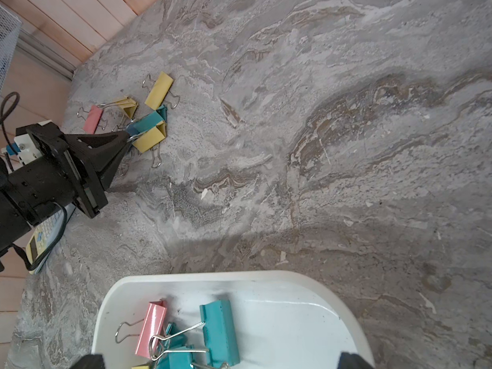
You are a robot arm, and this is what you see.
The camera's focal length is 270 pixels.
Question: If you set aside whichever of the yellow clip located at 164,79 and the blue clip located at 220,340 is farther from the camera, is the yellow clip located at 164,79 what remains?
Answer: no

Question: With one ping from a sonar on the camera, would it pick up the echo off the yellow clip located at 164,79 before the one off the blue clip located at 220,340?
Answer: no

